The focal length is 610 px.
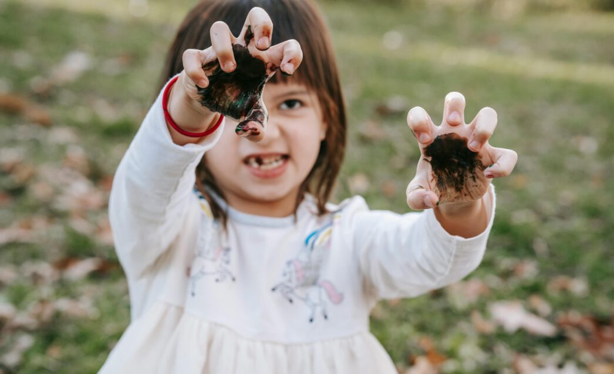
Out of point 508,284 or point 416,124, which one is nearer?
point 416,124

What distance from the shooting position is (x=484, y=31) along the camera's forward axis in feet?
23.9

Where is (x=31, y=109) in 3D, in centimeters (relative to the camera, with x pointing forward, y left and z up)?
(385, 173, 49)

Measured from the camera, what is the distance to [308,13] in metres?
1.70

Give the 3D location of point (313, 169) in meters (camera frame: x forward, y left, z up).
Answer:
(1.89, -0.02, 0.06)

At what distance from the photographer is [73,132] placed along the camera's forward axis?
3.69 metres

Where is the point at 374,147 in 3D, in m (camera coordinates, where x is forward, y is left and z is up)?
(3.90, -0.43, 0.25)

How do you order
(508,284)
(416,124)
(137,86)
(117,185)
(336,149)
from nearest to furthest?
(416,124), (117,185), (336,149), (508,284), (137,86)

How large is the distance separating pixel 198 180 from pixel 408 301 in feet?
4.15

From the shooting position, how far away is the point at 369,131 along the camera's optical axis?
4047mm

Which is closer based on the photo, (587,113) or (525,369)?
(525,369)

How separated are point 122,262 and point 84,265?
45.7 inches

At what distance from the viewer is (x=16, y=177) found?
3.16 metres

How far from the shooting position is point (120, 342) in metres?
1.55

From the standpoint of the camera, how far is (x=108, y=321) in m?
2.36

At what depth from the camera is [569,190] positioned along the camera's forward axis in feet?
11.6

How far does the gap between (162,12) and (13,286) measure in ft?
14.5

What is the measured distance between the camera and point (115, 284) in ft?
8.45

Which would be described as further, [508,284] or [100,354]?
[508,284]

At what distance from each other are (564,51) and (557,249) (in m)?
4.38

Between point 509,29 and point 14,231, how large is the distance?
21.0 ft

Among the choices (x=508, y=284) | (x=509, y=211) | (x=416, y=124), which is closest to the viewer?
(x=416, y=124)

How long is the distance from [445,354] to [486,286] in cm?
51
